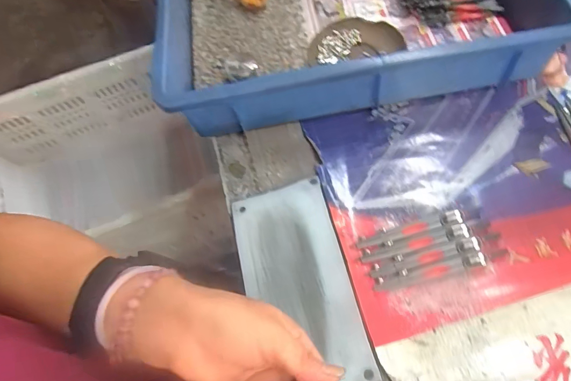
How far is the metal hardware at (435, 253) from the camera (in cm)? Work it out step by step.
Edge pixels: (368, 267), (502, 248)
Real span ≈ 12.5 cm
Span in the image = √((502 - 368)² + (267 - 248)²) = 135 px
Focal length ≈ 380 px
Distance from the camera = focal length × real span / span in the image = 380 × 12.5 / 135 = 35.2 cm
